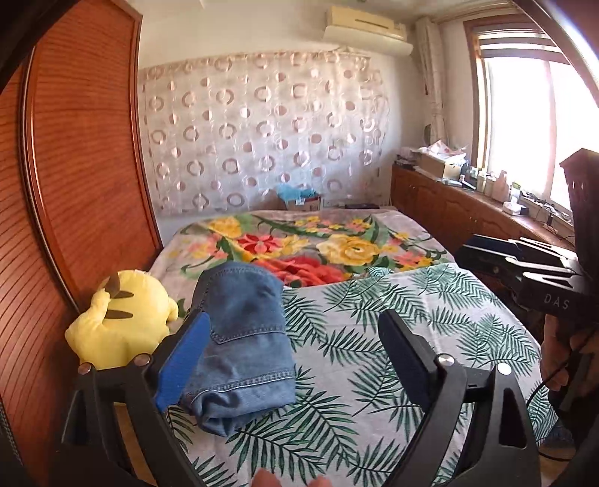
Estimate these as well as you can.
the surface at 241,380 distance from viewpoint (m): 0.23
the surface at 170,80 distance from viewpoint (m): 1.36
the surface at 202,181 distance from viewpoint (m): 1.85
